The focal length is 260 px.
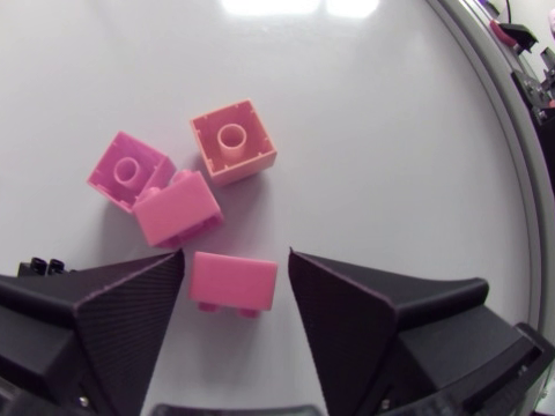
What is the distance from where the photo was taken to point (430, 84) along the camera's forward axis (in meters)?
0.168

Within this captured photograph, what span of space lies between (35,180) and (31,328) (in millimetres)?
145

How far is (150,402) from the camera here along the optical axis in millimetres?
103

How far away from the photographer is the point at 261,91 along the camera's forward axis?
146 mm

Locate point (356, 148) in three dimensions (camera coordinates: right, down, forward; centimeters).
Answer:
(4.7, -3.4, 14.6)

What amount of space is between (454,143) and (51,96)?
30.5cm

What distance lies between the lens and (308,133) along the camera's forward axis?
144mm

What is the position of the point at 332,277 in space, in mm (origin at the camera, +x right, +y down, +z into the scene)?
(16, 20, 73)

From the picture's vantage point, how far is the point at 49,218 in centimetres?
11.4

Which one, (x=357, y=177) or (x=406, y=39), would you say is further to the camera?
(x=406, y=39)

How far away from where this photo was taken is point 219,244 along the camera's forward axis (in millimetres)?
126

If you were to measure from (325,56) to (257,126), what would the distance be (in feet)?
0.293

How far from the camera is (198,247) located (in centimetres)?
12.4

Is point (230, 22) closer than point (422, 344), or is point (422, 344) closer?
point (422, 344)

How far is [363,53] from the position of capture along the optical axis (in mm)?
164

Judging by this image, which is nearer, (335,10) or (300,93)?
(300,93)

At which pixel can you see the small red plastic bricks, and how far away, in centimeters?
(235, 280), 9.4 centimeters

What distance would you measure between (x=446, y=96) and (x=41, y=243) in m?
0.311
